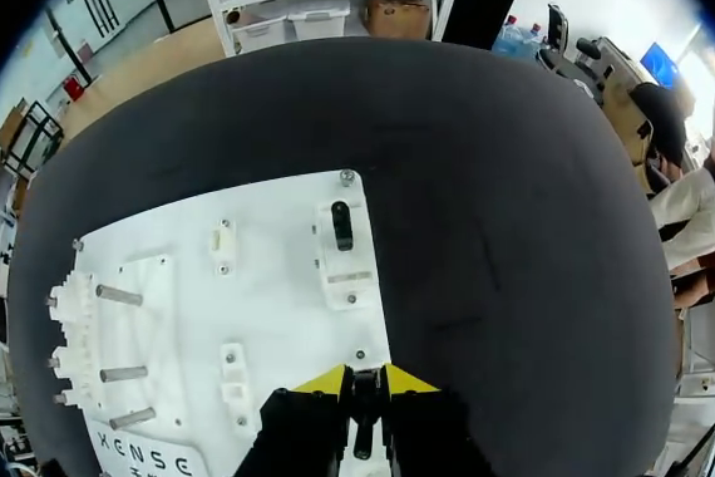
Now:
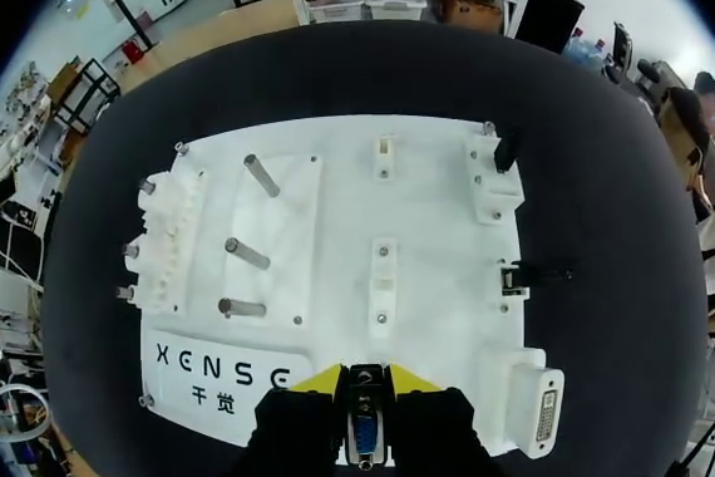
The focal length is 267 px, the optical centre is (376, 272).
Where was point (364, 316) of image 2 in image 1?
[228, 418]
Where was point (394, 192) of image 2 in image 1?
[238, 287]
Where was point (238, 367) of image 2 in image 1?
[153, 454]
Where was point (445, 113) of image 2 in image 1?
[302, 166]
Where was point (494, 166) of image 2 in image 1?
[335, 243]
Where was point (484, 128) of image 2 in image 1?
[342, 181]
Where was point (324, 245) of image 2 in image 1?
[184, 352]
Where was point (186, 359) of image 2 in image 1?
[119, 446]
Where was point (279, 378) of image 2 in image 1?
[181, 465]
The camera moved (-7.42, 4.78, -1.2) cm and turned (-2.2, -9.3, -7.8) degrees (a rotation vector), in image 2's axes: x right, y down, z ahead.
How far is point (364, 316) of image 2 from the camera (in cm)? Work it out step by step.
In image 1: (228, 418)
Lens distortion: too large to triangulate
Depth ≈ 15.9 cm
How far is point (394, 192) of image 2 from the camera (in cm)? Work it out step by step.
In image 1: (238, 287)
Lens distortion: too large to triangulate
Depth ≈ 17.3 cm
